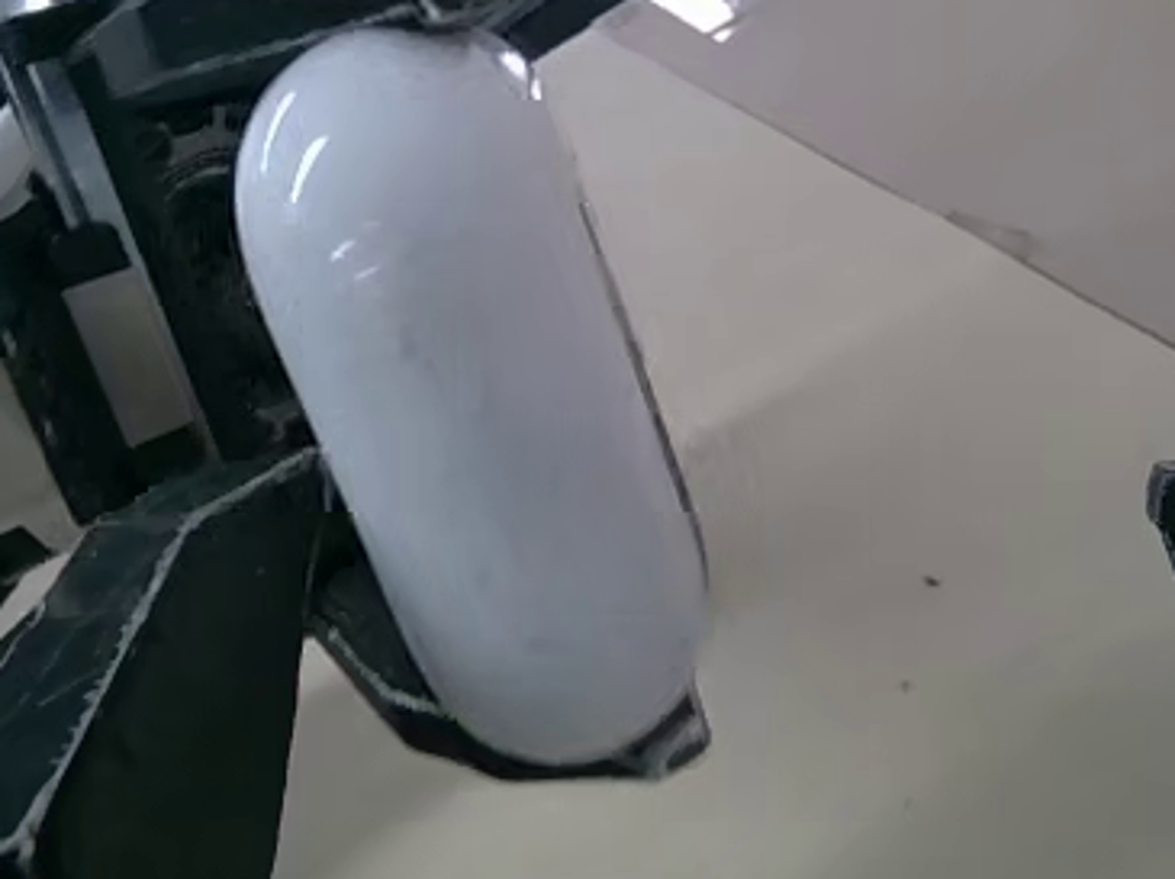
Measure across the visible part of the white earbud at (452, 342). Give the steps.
Actual size ≈ 5.8 cm
Edge pixels: (348, 33), (593, 758)
Size in the image = √((593 - 348)² + (758 - 33)²) = 765 px
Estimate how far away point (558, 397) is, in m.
0.091
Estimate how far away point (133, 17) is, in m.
0.118
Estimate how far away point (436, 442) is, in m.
0.089
